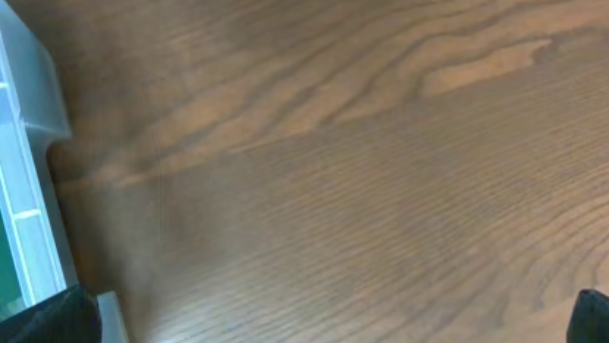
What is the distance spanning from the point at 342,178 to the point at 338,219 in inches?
1.15

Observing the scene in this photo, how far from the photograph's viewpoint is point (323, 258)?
0.34 m

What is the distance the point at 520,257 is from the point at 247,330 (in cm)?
20.9

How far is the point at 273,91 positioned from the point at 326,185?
0.250ft

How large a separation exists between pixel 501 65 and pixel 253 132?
0.20 metres

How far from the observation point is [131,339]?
316mm

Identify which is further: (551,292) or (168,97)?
(551,292)

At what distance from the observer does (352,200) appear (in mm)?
340

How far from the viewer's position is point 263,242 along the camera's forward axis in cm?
33.0

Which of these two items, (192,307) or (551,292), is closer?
(192,307)

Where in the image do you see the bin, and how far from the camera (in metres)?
(8, 169), 0.183 metres

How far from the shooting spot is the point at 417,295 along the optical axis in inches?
13.49

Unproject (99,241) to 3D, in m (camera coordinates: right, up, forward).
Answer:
(-0.131, -0.044, 0.316)

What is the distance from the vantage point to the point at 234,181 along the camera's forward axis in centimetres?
32.9

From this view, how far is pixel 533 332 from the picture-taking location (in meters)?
0.35

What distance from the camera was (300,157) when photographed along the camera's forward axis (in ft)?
1.10

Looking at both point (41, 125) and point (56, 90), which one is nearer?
point (41, 125)

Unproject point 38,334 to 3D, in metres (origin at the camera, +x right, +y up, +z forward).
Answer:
(-0.042, -0.026, 0.079)
